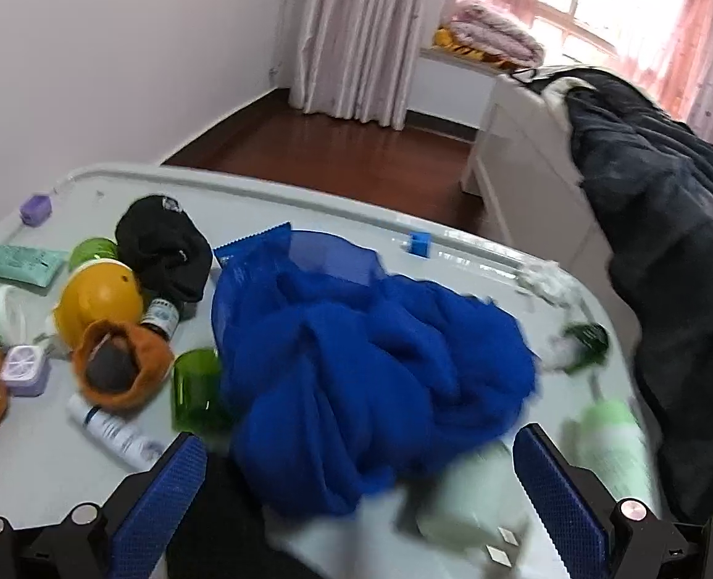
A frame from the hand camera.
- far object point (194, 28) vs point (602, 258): point (194, 28)
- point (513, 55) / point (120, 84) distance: 172 centimeters
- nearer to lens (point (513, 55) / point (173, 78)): point (173, 78)
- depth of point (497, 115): 107 centimeters
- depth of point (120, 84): 67 centimeters
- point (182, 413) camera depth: 18 centimeters
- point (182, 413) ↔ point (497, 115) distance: 122 centimeters
